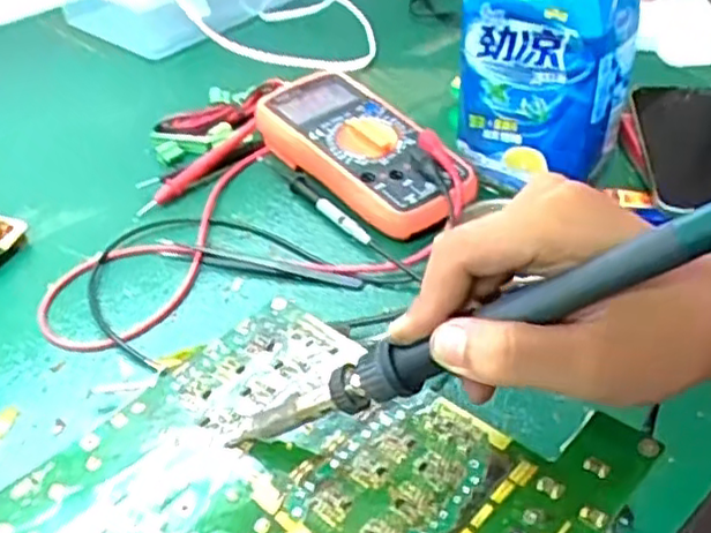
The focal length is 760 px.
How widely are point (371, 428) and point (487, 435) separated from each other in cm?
4.9

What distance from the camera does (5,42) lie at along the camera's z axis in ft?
2.49

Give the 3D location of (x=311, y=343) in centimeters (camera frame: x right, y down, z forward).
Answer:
(-2.1, 3.7, 36.4)

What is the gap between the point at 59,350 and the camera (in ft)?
1.44

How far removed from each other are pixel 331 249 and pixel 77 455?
21.8cm

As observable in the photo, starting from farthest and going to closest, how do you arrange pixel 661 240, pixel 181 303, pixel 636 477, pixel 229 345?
pixel 181 303 > pixel 229 345 > pixel 636 477 > pixel 661 240

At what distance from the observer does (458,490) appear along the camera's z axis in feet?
0.96

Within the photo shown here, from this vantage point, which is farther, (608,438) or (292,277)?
(292,277)

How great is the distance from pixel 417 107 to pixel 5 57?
41.4 cm

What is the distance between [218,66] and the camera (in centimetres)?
67.6

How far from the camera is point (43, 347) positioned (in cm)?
44.3

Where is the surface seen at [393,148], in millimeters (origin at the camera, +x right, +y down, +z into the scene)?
(26, -81, 518)

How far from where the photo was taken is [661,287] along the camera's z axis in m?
0.25

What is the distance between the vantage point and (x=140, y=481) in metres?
0.32

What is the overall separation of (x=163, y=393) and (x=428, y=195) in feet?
0.72

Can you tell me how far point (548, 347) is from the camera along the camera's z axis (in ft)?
0.81

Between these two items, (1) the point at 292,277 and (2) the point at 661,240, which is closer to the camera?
(2) the point at 661,240

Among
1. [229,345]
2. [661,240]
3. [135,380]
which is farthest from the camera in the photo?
[135,380]

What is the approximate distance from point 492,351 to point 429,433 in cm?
8.3

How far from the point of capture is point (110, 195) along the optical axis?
2.245 feet

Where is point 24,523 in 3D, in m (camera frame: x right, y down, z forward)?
(-0.135, 0.105, 0.310)

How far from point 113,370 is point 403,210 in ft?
0.66

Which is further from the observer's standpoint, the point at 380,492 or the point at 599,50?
the point at 599,50
